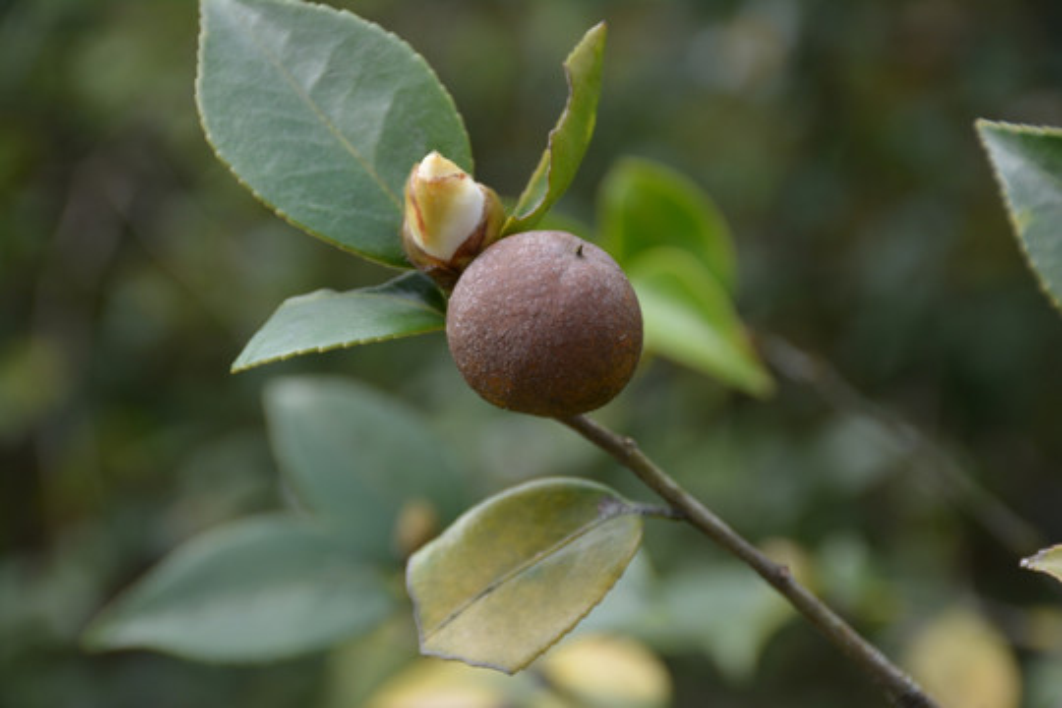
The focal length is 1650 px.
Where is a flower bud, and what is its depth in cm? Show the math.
Location: (447, 219)
Edge pixels: (445, 158), (449, 290)
Apparent span = √((449 − 445)² + (290 − 158)²) = 132 px
Real span ≈ 2.0 cm
Depth = focal length × real span / apparent span = 1650 × 2.0 / 132 = 25.0 cm
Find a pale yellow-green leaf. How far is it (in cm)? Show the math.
Location: (520, 571)
Edge pixels: (419, 634), (628, 504)
Apparent span = √((628 − 419)² + (634 − 504)²) = 246 px
Real span ≈ 3.8 cm
Depth = focal length × real span / apparent span = 1650 × 3.8 / 246 = 25.5 cm
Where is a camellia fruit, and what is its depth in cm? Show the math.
Location: (545, 325)
Edge pixels: (453, 292), (638, 358)
Apparent span = √((638 − 453)² + (358 − 292)²) = 196 px
Real span ≈ 2.8 cm
Depth = focal length × real span / apparent span = 1650 × 2.8 / 196 = 23.6 cm
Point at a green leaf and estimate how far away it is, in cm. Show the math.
Location: (246, 594)
Edge pixels: (89, 626), (376, 579)
Apparent span = √((376 − 89)² + (626 − 579)²) = 291 px
Real span ≈ 6.5 cm
Depth = focal length × real span / apparent span = 1650 × 6.5 / 291 = 36.9 cm
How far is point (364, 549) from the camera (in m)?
0.38
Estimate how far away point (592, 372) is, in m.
0.23
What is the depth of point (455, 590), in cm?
25.7
